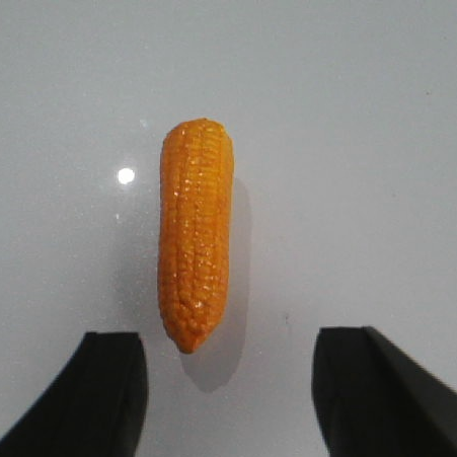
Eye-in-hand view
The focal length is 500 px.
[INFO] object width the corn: 3.8 centimeters
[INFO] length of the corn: 13.3 centimeters
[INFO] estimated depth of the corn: 28.3 centimeters
